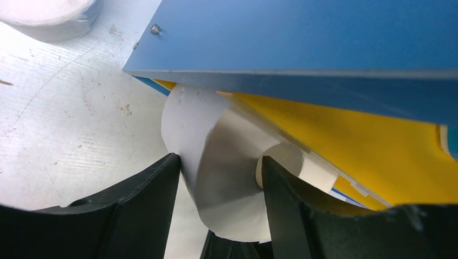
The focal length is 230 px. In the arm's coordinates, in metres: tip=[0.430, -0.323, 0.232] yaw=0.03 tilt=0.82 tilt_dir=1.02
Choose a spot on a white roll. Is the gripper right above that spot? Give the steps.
White roll: at (220, 140)
Going straight down, the gripper lands at: (219, 158)
Error right in the picture ≈ -0.015 m
Error up in the picture ≈ 0.020 m
Picture right, in the arm's axes = (cos(yaw), sin(yaw)) = (cos(0.03), sin(0.03)) = (1.000, 0.030)
Picture up, in the arm's axes = (-sin(yaw), cos(yaw)) = (-0.030, 1.000)
Move = error right × picture right + error up × picture up = -0.015 × (1.000, 0.030) + 0.020 × (-0.030, 1.000) = (-0.016, 0.020) m
Target = tip + move = (0.430, -0.323) + (-0.016, 0.020) = (0.414, -0.303) m
Distance to move = √((-0.016)² + 0.020²) = 0.026 m
Lined up (within 0.02 m)? 0.026 ≥ 0.02, so no
